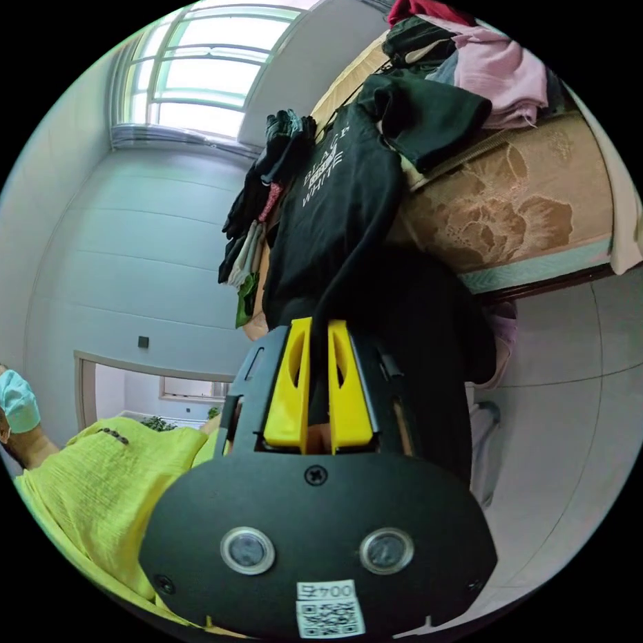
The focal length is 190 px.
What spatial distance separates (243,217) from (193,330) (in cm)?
147.9

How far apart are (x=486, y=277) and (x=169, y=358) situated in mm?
2679

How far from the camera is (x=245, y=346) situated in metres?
2.323

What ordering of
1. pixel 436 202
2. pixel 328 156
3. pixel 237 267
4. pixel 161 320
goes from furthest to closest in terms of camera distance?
1. pixel 161 320
2. pixel 237 267
3. pixel 328 156
4. pixel 436 202

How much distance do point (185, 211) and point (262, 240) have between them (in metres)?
1.908

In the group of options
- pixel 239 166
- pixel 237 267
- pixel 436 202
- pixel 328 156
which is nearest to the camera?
pixel 436 202

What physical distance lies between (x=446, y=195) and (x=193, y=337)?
2.524 m

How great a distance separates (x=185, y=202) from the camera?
6.906ft

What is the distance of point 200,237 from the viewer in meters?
2.195

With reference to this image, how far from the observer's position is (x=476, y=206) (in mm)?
191

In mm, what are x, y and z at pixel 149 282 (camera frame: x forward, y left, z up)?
(1813, 2136, 519)

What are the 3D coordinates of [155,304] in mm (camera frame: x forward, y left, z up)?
(1829, 2006, 227)

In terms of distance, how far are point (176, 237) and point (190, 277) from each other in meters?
0.647

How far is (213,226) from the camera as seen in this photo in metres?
2.293

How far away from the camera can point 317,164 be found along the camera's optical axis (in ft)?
2.018

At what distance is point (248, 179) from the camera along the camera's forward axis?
3.413 ft

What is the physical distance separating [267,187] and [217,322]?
1690mm

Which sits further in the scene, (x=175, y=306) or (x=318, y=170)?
(x=175, y=306)

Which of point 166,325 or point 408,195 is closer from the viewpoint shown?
point 408,195

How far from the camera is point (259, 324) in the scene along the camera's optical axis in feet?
3.737

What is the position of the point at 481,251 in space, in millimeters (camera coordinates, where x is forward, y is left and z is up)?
(245, -266, 119)

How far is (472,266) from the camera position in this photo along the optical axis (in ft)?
0.945

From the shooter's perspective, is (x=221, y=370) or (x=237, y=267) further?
(x=221, y=370)
